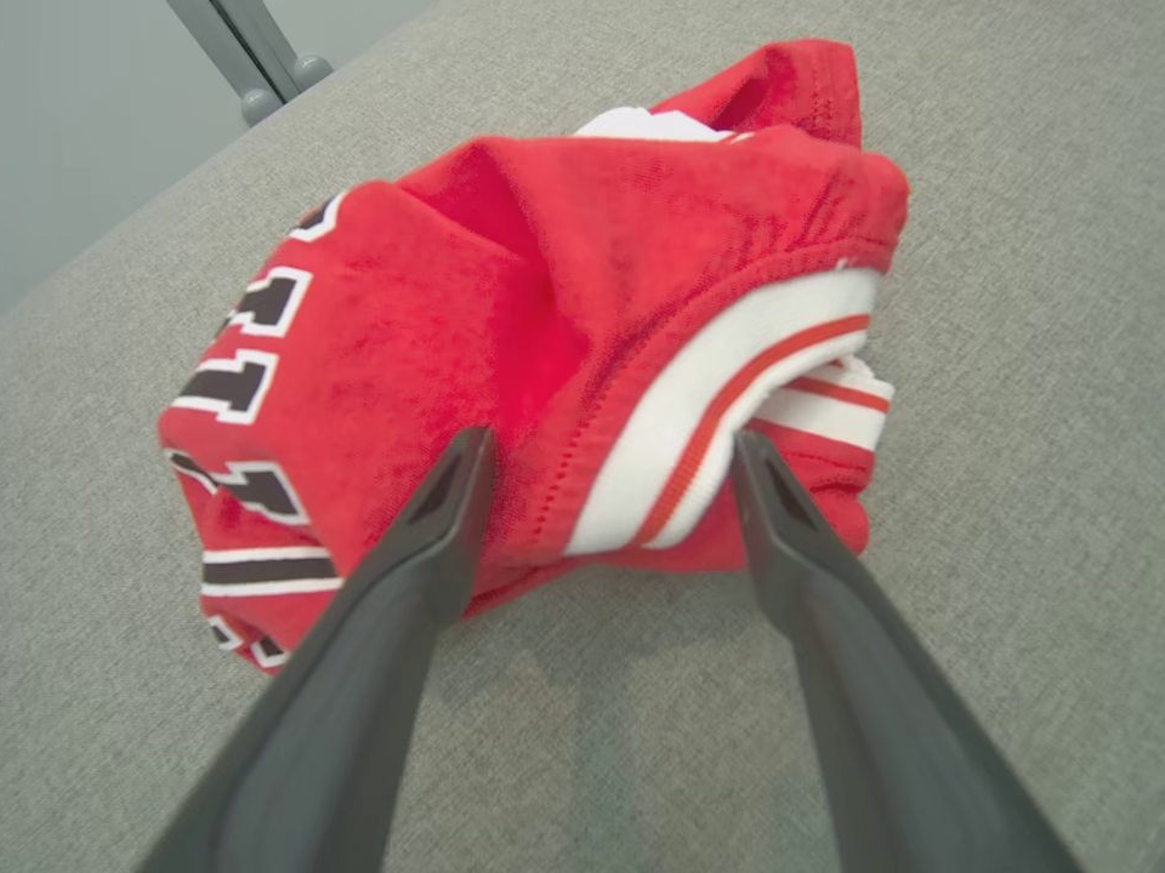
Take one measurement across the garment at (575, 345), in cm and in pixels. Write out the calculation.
True size: about 14.0 cm
Endpoints: (160, 431), (875, 284)
Size in pixels = sqrt((875 - 160)^2 + (431 - 284)^2) = 730 px
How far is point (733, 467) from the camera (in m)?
0.100
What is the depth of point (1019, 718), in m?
0.141
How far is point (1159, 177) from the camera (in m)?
0.196
